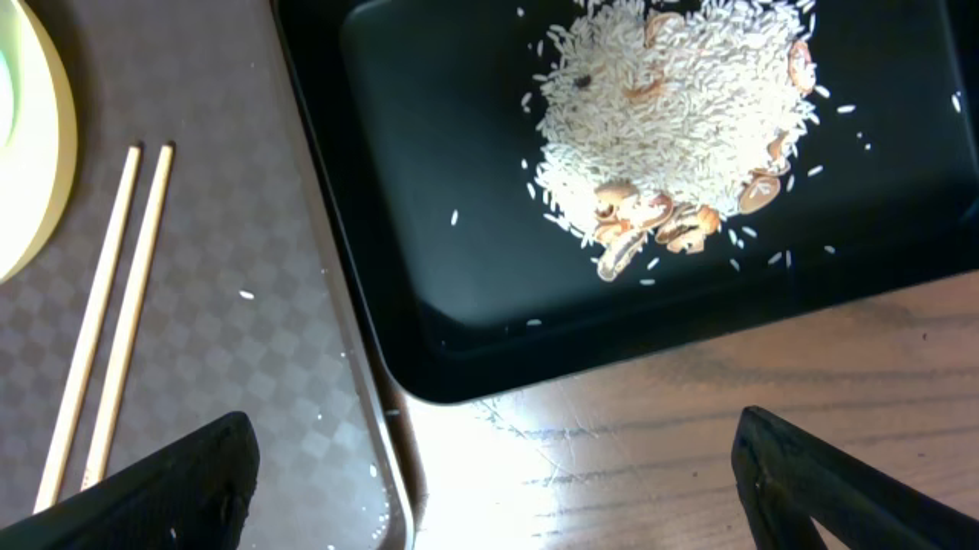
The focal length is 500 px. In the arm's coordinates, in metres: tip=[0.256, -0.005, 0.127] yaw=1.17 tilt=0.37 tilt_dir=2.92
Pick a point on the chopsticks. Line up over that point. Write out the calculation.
Chopsticks: at (95, 317)
Where the gripper would land: (507, 329)
Error right in the picture ~ -0.206 m
Error up in the picture ~ 0.003 m
Picture right, in the arm's axes = (cos(yaw), sin(yaw)) = (cos(1.17), sin(1.17)) = (0.390, 0.921)
Picture up, in the arm's axes = (-sin(yaw), cos(yaw)) = (-0.921, 0.390)
Move = error right * picture right + error up * picture up = -0.206 * (0.390, 0.921) + 0.003 * (-0.921, 0.390) = (-0.083, -0.189) m
Target = tip + move = (0.256, -0.005) + (-0.083, -0.189) = (0.173, -0.194) m
Distance to move = sqrt((-0.083)**2 + (-0.189)**2) = 0.206 m
Lined up before moving (within 0.02 m)? 0.206 >= 0.02, so no
